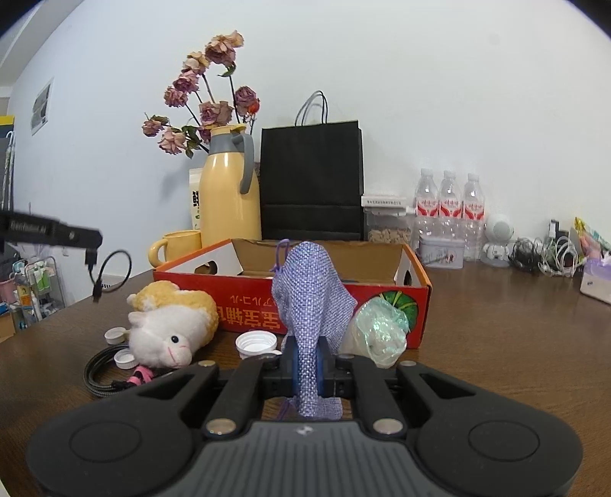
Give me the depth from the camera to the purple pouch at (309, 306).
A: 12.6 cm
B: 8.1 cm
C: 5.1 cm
A
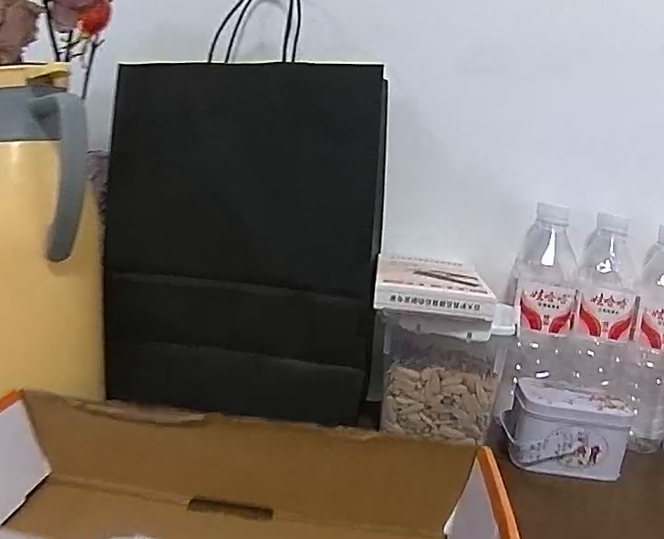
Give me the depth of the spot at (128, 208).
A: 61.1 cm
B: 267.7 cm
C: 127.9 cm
A
